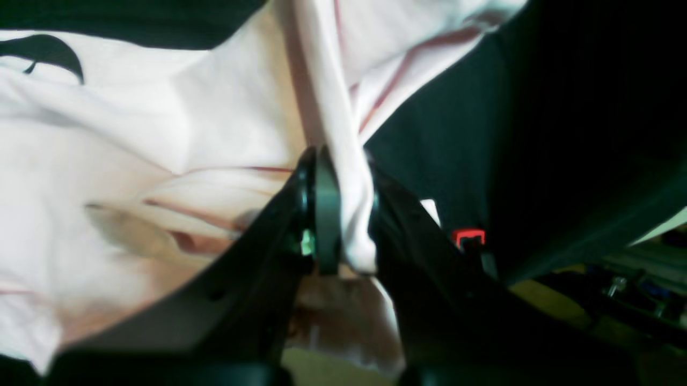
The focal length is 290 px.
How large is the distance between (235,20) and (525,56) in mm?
227

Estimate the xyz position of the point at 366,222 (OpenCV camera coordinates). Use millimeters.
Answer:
(7, 9, 93)

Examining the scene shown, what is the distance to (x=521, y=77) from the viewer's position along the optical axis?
0.246m

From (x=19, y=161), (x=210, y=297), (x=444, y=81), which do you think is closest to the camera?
(x=210, y=297)

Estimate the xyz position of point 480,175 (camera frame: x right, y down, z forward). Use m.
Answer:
(0.115, -0.015, 0.249)

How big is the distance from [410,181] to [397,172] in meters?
0.013

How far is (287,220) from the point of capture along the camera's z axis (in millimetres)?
80

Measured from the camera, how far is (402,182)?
0.224 meters

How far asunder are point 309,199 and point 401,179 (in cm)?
14.1

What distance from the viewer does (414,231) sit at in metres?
0.075

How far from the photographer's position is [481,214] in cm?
25.6

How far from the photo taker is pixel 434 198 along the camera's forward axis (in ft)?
0.778

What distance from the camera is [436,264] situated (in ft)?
0.214

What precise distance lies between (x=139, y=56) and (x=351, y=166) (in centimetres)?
13.4

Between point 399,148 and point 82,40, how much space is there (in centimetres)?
19.3

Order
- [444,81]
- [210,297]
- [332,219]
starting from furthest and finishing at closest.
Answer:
[444,81] → [332,219] → [210,297]

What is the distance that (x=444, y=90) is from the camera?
223 mm

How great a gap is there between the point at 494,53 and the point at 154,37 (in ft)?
0.769

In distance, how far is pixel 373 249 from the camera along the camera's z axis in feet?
0.308

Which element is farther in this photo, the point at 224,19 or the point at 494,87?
the point at 494,87

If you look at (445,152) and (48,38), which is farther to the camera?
(445,152)

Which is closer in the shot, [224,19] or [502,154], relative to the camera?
[224,19]

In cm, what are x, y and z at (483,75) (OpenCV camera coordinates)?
(11.0, -9.4, 23.2)
